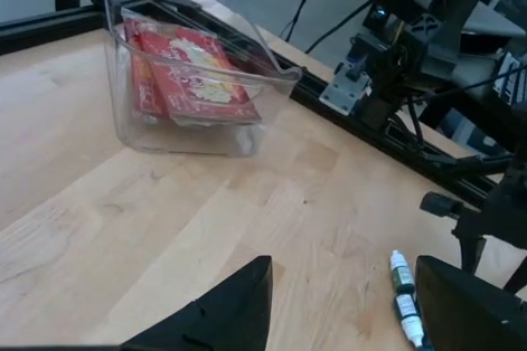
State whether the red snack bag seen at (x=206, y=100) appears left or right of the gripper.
Left.
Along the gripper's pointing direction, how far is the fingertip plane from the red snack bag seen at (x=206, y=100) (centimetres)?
Roughly 27.5 centimetres.
